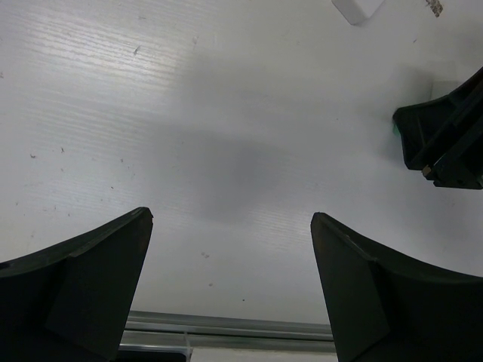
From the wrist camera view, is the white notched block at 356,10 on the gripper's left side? no
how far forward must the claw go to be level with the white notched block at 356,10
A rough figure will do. ~19cm
